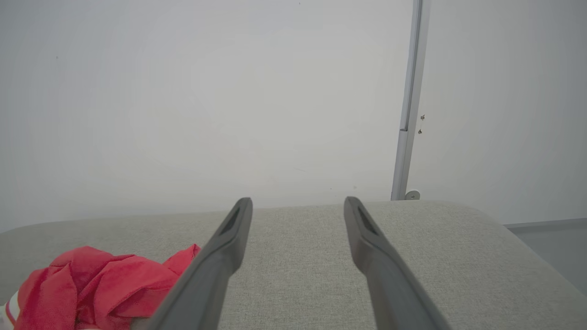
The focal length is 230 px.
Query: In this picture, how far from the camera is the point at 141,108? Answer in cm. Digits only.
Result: 52.5
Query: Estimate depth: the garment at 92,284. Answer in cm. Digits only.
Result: 23.4
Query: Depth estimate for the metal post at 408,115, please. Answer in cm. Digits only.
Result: 59.6
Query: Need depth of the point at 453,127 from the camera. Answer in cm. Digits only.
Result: 62.3
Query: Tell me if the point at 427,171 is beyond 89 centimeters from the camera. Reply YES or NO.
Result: NO
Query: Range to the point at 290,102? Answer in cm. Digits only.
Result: 54.1
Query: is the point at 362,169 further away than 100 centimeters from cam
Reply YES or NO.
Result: NO
